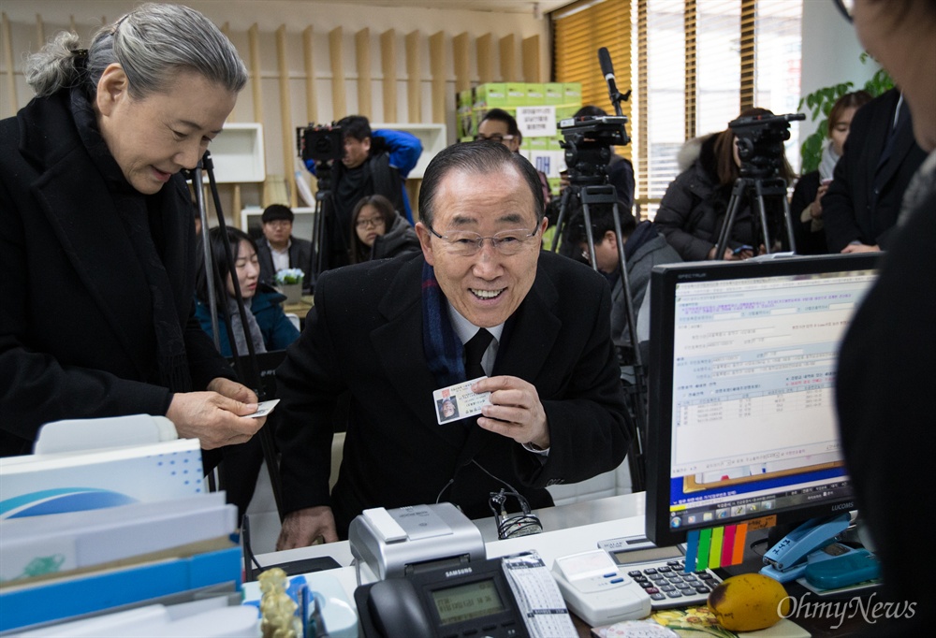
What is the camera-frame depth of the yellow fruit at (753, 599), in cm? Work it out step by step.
Opposite edges: (707, 603), (789, 603)
Real span across the view ~ 10.0 cm
Span in pixels = 789 - 707 = 82 px
Focal length ~ 810 px
Depth = focal length * real span / span in pixels = 810 * 10.0 / 82 = 98.8 cm
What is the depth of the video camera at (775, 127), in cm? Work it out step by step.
Opposite edges: (731, 121), (803, 120)
Real span across the view ~ 28.7 cm
Span in pixels = sqrt((803 - 731)**2 + (121 - 120)**2) = 72 px
Depth = focal length * real span / span in pixels = 810 * 28.7 / 72 = 322.9 cm
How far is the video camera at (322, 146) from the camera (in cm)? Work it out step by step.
Opposite edges: (296, 143), (343, 143)
Real span across the view ~ 28.2 cm
Span in pixels = 343 - 296 = 47 px
Depth = focal length * real span / span in pixels = 810 * 28.2 / 47 = 486.0 cm
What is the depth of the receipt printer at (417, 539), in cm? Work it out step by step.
Opposite edges: (351, 553), (476, 526)
Real span across the view ~ 15.9 cm
Span in pixels = sqrt((476 - 351)**2 + (553 - 526)**2) = 128 px
Depth = focal length * real span / span in pixels = 810 * 15.9 / 128 = 100.6 cm
